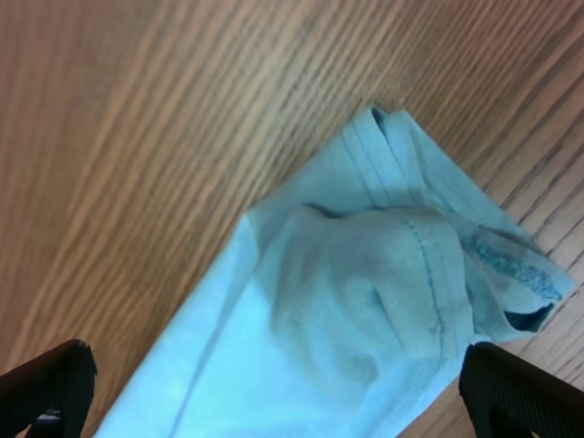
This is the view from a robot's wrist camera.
The approach-axis offset between the TCP and the cloth at (x=376, y=271) is six centimetres.
Measured sideways from the fingers, the position of the cloth at (x=376, y=271) is four centimetres right.
